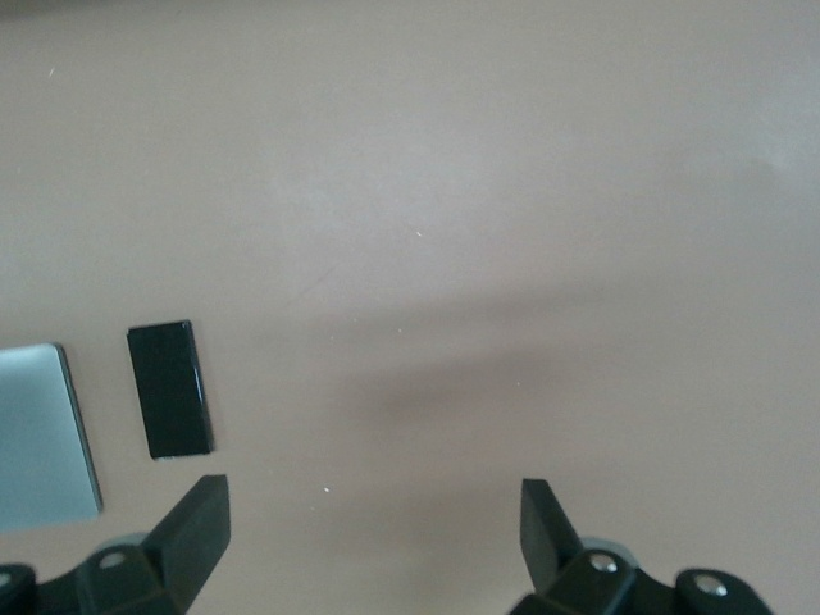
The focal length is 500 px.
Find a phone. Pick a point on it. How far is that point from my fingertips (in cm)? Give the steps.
Where the fingertips would meet: at (380, 490), depth ≈ 16.4 cm
Phone: at (171, 388), depth ≈ 56.3 cm
Forward = object depth − fingertip depth = 56.3 − 16.4 = 39.9 cm
Right of the fingertips ≈ -26.5 cm
Down from the fingertips ≈ 3.1 cm
Straight-line distance = √(forward² + right² + down²) = √(39.9² + (-26.5)² + 3.1²) = 48.0 cm
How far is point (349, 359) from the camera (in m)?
0.564
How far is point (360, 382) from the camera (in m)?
0.567
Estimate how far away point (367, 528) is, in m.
0.586
